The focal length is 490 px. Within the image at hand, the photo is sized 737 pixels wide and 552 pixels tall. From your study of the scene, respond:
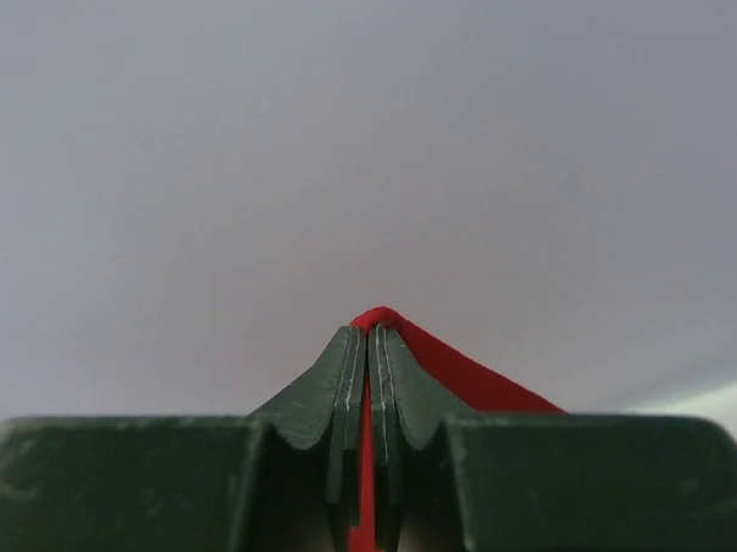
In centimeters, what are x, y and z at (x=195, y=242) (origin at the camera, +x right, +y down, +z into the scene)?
(-21.7, -4.3, 60.6)

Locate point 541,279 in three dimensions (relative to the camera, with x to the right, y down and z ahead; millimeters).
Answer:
(220, 4, 616)

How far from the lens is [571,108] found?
0.490 metres

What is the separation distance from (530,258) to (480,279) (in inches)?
2.59

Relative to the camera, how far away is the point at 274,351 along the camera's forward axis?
71.3cm

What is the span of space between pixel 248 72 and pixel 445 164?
0.227 metres

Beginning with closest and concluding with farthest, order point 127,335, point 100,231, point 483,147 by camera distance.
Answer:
1. point 483,147
2. point 100,231
3. point 127,335

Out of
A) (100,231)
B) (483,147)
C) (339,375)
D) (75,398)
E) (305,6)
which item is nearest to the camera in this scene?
(339,375)

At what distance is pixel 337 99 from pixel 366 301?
0.267 meters

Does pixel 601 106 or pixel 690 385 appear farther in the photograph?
pixel 690 385

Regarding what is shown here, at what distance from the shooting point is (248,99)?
501 mm

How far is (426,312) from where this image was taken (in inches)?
25.84

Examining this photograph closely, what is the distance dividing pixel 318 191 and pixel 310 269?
11.1cm

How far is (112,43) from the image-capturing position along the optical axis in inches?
18.63

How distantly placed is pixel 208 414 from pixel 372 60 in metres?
0.616

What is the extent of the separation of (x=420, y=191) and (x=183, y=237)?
299 mm

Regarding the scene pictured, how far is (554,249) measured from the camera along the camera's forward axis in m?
0.591

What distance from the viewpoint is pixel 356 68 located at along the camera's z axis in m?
0.478

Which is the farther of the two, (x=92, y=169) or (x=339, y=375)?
(x=92, y=169)

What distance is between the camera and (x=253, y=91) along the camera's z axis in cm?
49.5

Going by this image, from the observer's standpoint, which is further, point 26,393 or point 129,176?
point 26,393

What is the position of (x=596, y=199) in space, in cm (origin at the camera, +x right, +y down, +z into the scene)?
(26.0, -8.8, 54.9)

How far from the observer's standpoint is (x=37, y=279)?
0.647m
